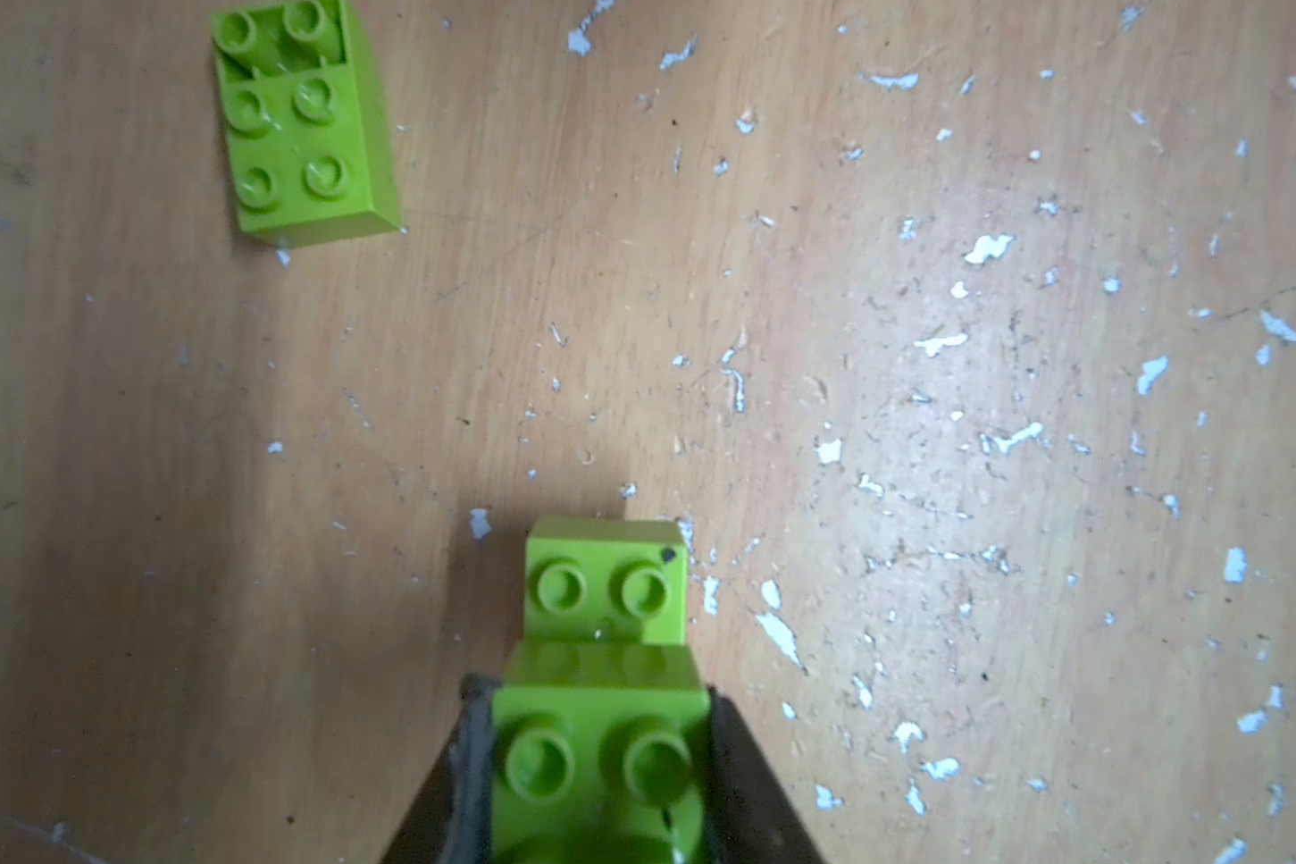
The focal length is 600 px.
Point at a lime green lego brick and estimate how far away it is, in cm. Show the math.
Position in the image: (606, 570)
Edges: (526, 577), (687, 583)
Size in pixels = √((687 - 526)² + (583 - 577)²) = 161 px
Physical size ≈ 2.8 cm
Depth = focal length · physical size / size in pixels = 600 · 2.8 / 161 = 10.4 cm
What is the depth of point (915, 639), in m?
0.15
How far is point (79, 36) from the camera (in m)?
0.15
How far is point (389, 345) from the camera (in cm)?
15.4
